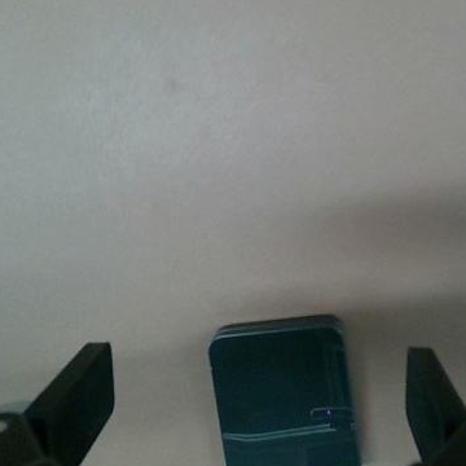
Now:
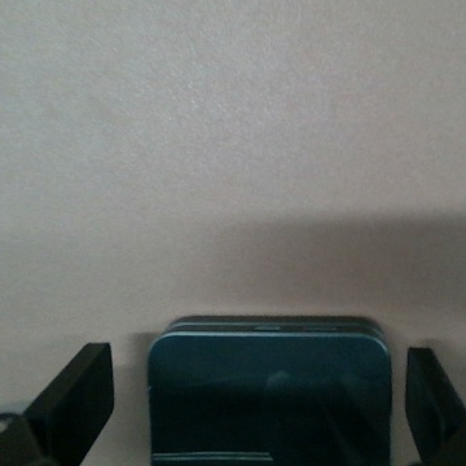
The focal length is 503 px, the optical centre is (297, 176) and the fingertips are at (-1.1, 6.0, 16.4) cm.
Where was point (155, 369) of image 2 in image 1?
[216, 365]
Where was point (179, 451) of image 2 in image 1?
[245, 432]
